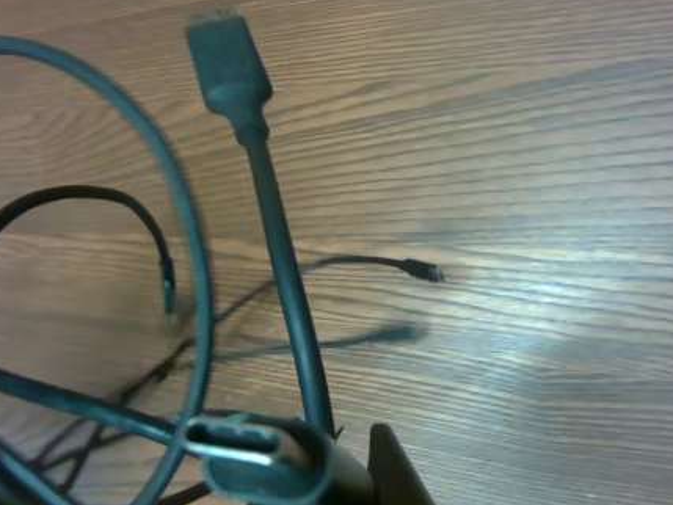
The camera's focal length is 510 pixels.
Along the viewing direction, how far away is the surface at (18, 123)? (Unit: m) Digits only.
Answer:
0.529
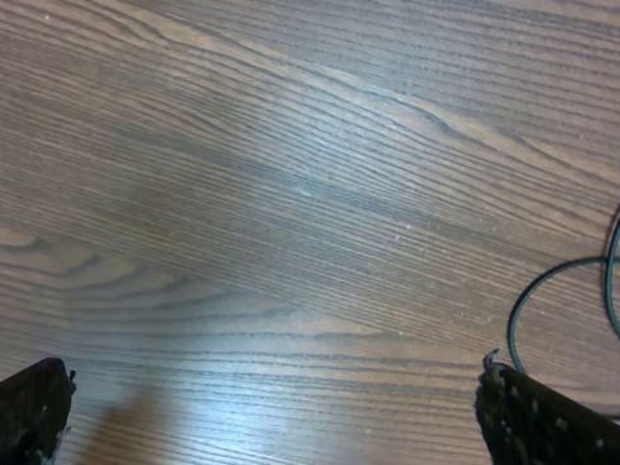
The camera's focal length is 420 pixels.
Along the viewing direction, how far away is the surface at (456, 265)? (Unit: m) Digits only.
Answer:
0.317
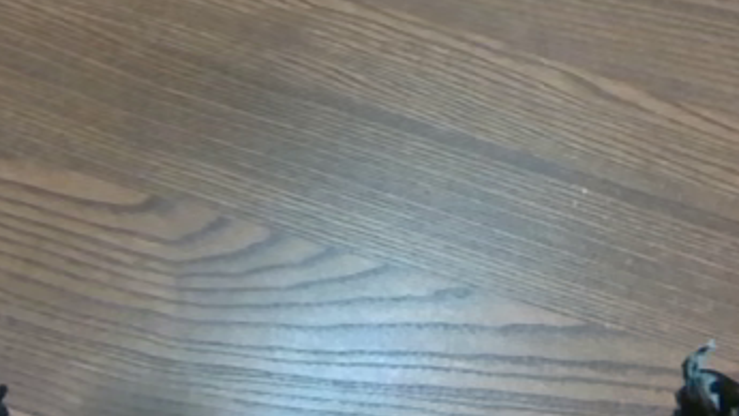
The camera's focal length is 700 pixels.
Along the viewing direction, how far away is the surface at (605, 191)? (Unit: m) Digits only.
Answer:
0.435
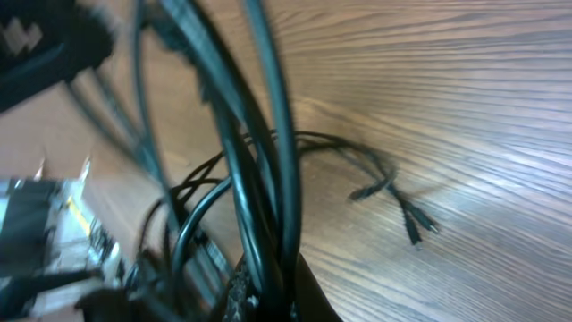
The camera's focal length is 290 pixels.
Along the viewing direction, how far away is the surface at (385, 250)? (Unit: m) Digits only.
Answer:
0.311
